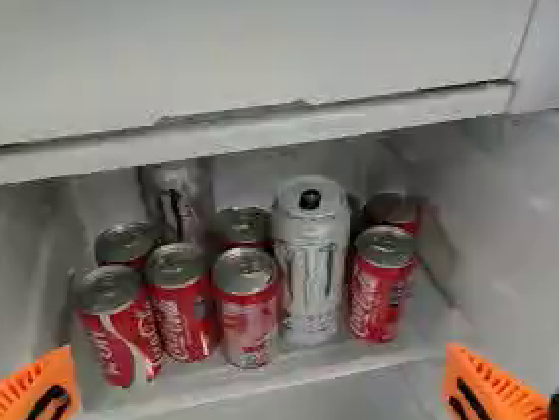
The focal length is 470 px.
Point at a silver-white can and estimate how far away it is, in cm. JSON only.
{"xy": [311, 206], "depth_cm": 37.2}
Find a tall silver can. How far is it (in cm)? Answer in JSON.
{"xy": [176, 188], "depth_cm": 43.2}
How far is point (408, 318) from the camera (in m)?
0.468
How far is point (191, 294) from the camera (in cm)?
38.4
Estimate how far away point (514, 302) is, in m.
0.386
